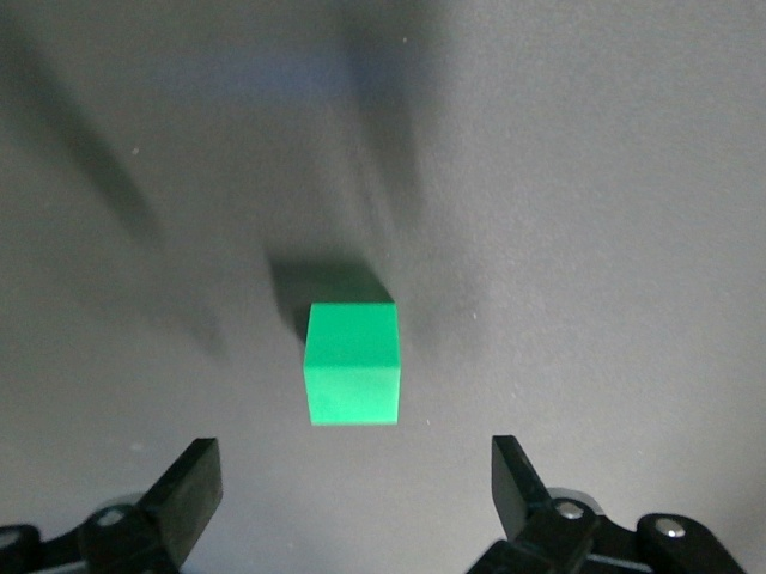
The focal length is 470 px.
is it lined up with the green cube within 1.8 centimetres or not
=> Nope.
